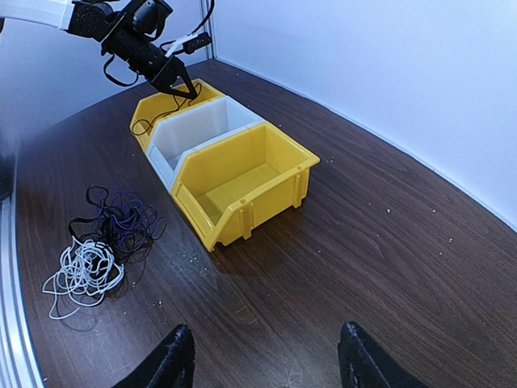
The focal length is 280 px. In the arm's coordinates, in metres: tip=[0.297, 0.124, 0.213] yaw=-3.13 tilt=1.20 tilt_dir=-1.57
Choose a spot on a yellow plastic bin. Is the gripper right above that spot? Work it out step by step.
Yellow plastic bin: at (243, 179)
Spot straight below the gripper: (266, 385)
Offset right in the image: about -0.031 m
Offset up in the image: about 0.301 m
Image right, in the arm's axes = (cos(yaw), sin(yaw)) = (cos(-3.13), sin(-3.13)) = (-1.000, -0.012)
Image up, in the arm's axes = (-sin(yaw), cos(yaw)) = (0.012, -1.000)
Move = offset right * image right + offset up * image up = -0.031 * (-1.000, -0.012) + 0.301 * (0.012, -1.000) = (0.035, -0.301) m
New position = tip + move = (0.297, 0.124) + (0.035, -0.301) = (0.332, -0.177) m
Distance to move = sqrt(0.035^2 + (-0.301)^2) = 0.303 m
Lined up (within 0.02 m)? 0.303 >= 0.02, so no
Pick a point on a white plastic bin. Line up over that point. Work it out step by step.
White plastic bin: at (180, 135)
Spot straight below the gripper: (266, 385)
Offset right in the image: about -0.147 m
Offset up in the image: about 0.383 m
Image right, in the arm's axes = (cos(yaw), sin(yaw)) = (cos(-3.13), sin(-3.13)) = (-1.000, -0.012)
Image up, in the arm's axes = (-sin(yaw), cos(yaw)) = (0.012, -1.000)
Move = offset right * image right + offset up * image up = -0.147 * (-1.000, -0.012) + 0.383 * (0.012, -1.000) = (0.152, -0.381) m
New position = tip + move = (0.297, 0.124) + (0.152, -0.381) = (0.449, -0.257) m
Distance to move = sqrt(0.152^2 + (-0.381)^2) = 0.410 m
Already lined up (within 0.02 m)? 0.410 >= 0.02, so no
